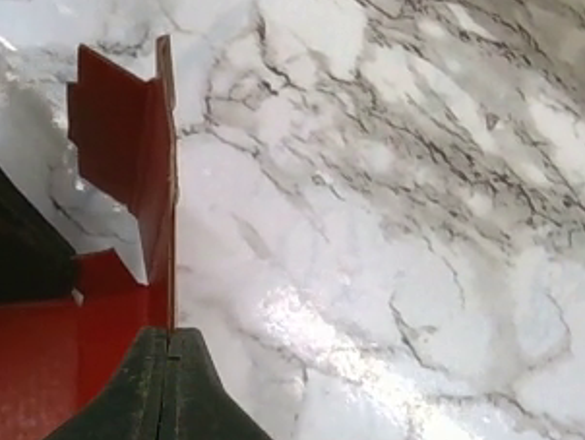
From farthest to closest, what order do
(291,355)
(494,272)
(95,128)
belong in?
(494,272) > (291,355) > (95,128)

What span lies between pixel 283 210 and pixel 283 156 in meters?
0.019

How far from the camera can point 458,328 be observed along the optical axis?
0.919ft

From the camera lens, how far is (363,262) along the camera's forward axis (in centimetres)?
27.5

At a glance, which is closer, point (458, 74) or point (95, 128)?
point (95, 128)

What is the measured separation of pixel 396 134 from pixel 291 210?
0.048 meters

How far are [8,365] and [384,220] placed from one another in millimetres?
139

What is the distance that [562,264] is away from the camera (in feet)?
0.958

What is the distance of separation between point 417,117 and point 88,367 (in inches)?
5.79

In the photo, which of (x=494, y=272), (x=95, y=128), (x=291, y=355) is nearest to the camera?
(x=95, y=128)

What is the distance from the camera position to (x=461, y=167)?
28.7 cm

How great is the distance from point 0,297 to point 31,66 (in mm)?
88

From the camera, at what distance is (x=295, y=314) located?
267 mm

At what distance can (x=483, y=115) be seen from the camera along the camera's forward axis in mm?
291

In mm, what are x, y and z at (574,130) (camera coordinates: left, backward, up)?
(-104, -299, 33)

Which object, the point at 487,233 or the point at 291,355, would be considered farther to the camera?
the point at 487,233

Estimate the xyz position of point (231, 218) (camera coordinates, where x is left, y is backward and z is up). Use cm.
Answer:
(2.2, -26.6, 0.1)

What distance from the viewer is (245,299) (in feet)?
0.866

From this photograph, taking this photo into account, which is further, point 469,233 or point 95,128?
point 469,233

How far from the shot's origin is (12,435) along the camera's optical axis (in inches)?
9.22

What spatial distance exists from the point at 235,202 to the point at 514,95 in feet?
0.370

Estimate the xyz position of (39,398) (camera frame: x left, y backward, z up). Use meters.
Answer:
(0.082, -0.237, -0.058)

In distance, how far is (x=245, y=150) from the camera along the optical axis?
0.270 m
